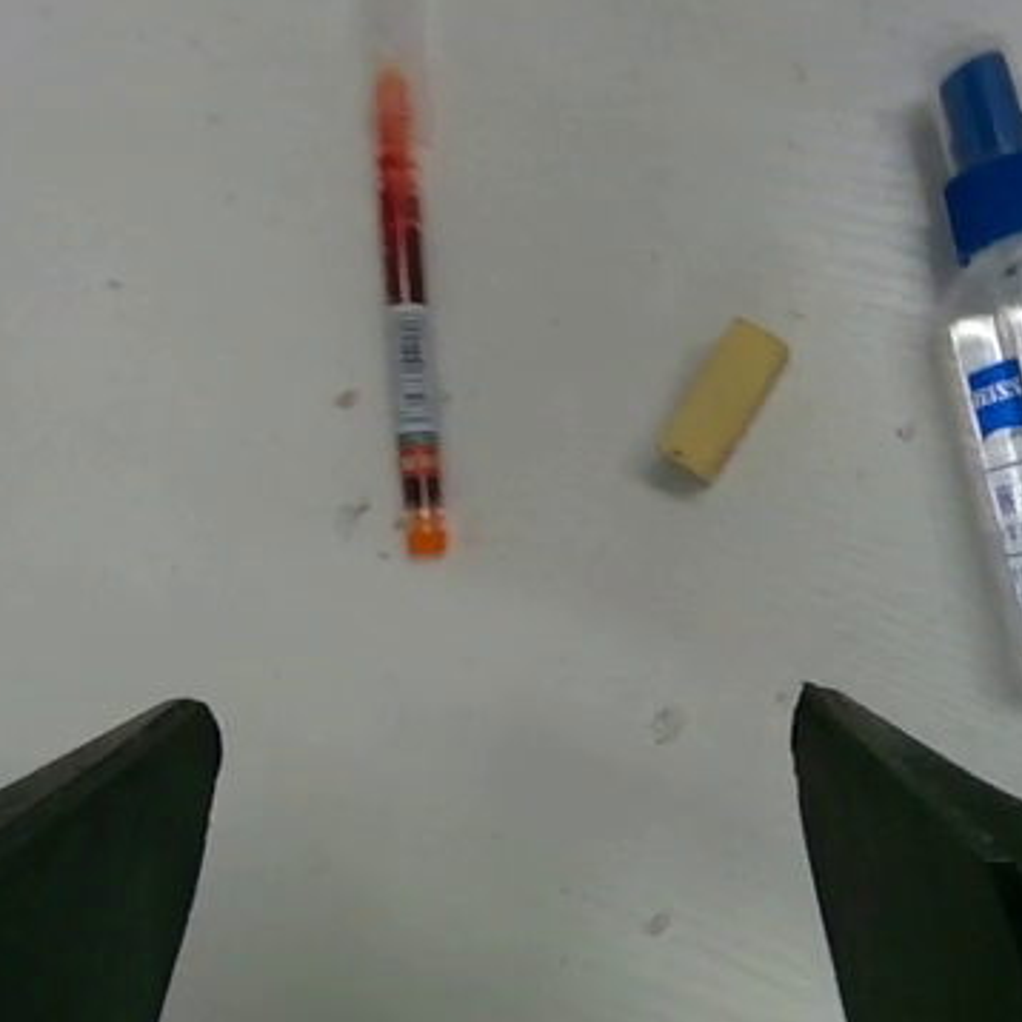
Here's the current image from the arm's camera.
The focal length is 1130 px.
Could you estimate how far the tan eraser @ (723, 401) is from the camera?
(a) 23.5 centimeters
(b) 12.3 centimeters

a

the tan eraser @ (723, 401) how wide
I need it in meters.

0.015 meters.

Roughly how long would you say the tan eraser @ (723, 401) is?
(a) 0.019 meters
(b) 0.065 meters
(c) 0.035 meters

c

